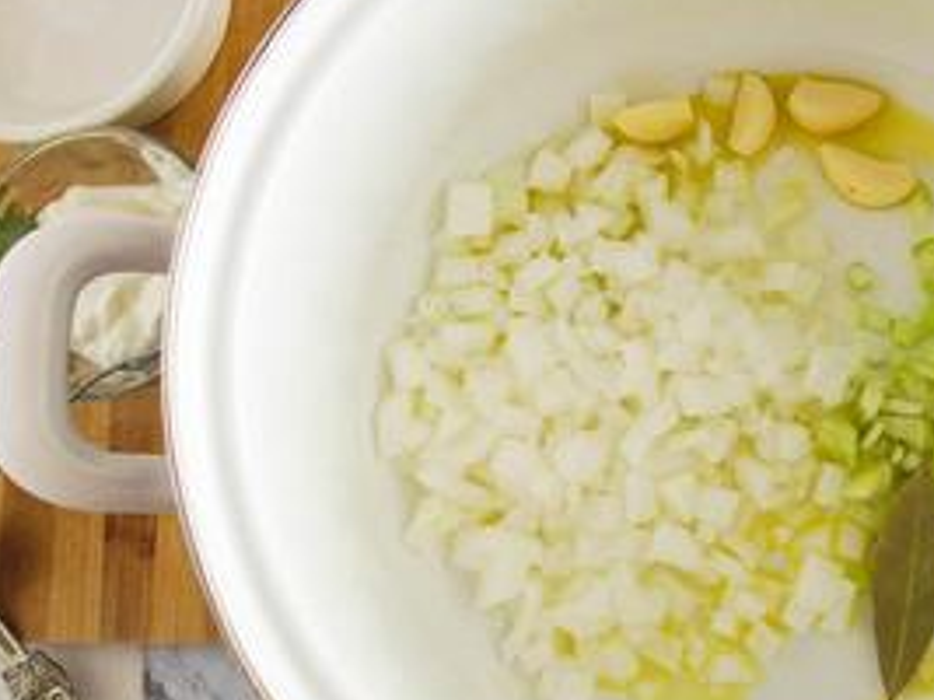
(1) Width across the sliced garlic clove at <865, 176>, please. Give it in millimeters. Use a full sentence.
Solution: The sliced garlic clove at <865, 176> has a width of 15 mm.
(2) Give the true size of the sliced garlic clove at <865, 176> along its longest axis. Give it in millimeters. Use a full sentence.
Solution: In real life, the sliced garlic clove at <865, 176> is about 29 mm long.
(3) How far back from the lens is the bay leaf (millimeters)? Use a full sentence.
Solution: The distance from the camera to the bay leaf is 702 mm.
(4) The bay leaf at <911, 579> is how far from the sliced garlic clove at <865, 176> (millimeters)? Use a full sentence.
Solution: The bay leaf at <911, 579> lies at a distance from the sliced garlic clove at <865, 176> of about 117 mm.
